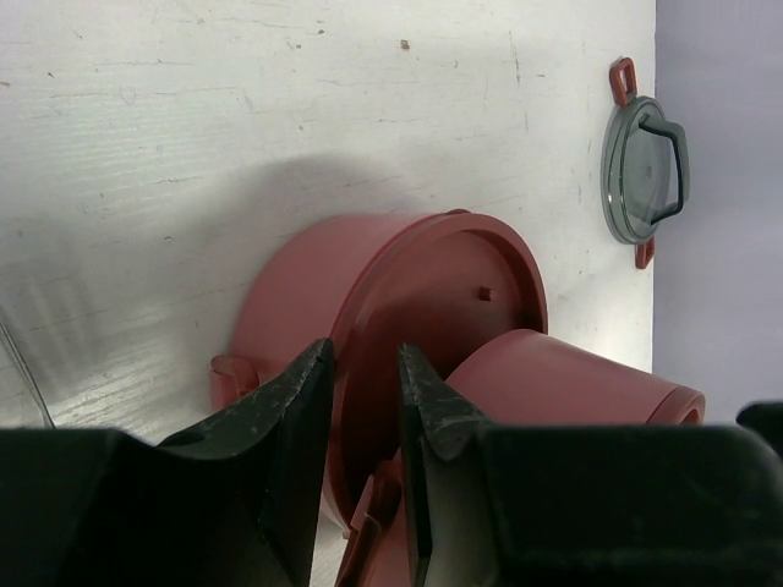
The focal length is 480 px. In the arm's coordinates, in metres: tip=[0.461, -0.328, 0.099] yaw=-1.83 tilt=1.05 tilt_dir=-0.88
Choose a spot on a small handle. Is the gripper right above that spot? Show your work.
Small handle: at (624, 91)
Going straight down, the gripper lands at: (282, 333)
Offset right in the image ≈ 0.378 m
Offset up in the image ≈ 0.178 m
Image right, in the arm's axes = (cos(yaw), sin(yaw)) = (cos(-1.83), sin(-1.83)) = (-0.256, -0.967)
Image up, in the arm's axes = (-sin(yaw), cos(yaw)) = (0.967, -0.256)
Move = offset right · image right + offset up · image up = 0.378 · (-0.256, -0.967) + 0.178 · (0.967, -0.256) = (0.075, -0.411) m
Goal = tip + move = (0.461, -0.328) + (0.075, -0.411) = (0.536, -0.739) m
Length of the move = √(0.075² + (-0.411)²) = 0.418 m
Lined up (within 0.02 m)? 0.418 ≥ 0.02, so no
